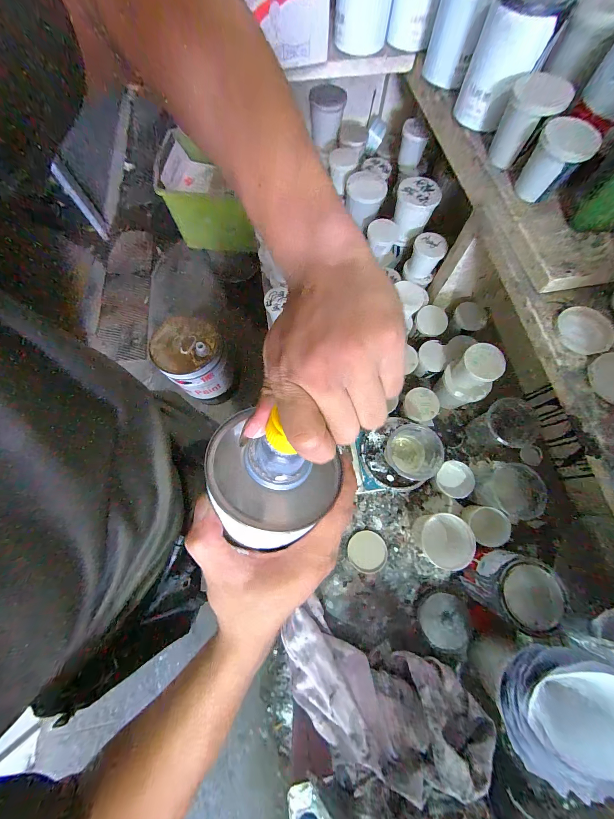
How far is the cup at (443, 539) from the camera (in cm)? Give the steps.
Opposite edges: (448, 512), (448, 572)
Physical size ~ 11.6 cm
Size in pixels = 572 - 512 = 60 px
Focal length ~ 280 px
Depth = focal length * physical size / size in pixels = 280 * 11.6 / 60 = 54.1 cm
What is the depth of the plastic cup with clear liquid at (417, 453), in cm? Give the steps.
Opposite edges: (383, 453), (444, 453)
Physical size ~ 11.7 cm
Size in pixels = 444 - 383 = 61 px
Depth = focal length * physical size / size in pixels = 280 * 11.7 / 61 = 53.7 cm
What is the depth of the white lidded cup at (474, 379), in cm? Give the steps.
Opposite edges: (439, 406), (502, 352)
Physical size ~ 15.9 cm
Size in pixels = sqrt((502 - 439)**2 + (406 - 352)**2) = 83 px
Depth = focal length * physical size / size in pixels = 280 * 15.9 / 83 = 53.6 cm
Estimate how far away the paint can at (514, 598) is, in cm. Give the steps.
Opposite edges: (474, 558), (564, 616)
Physical size ~ 18.3 cm
Size in pixels = sqrt((564 - 474)**2 + (616 - 558)**2) = 107 px
Depth = focal length * physical size / size in pixels = 280 * 18.3 / 107 = 47.9 cm
